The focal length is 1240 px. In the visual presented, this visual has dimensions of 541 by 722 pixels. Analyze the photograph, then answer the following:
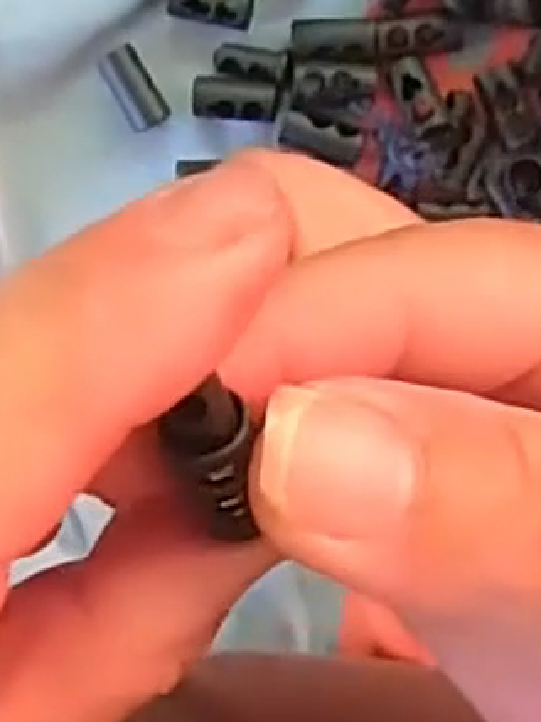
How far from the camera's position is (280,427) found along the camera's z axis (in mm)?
121

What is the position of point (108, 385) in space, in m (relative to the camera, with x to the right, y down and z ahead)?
(-0.013, 0.002, 0.103)

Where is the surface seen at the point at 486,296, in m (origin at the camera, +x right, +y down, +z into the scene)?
(0.024, -0.007, 0.141)

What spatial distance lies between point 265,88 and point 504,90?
50 mm

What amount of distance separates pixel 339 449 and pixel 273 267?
2.1 centimetres

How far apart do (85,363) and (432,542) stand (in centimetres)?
4.3

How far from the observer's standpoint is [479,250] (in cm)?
14.3

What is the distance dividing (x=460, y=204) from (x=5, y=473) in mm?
183

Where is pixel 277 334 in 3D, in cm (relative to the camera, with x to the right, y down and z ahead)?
(0.1, -0.3, 13.2)

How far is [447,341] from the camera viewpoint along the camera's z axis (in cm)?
13.9

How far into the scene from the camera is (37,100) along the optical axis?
0.268 metres

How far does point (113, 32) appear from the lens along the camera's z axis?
26.5cm

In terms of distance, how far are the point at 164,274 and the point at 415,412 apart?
35 mm

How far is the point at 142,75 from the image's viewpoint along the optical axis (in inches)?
10.46

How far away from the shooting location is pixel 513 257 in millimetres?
144

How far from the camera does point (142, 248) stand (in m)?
0.108

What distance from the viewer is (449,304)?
13.9cm
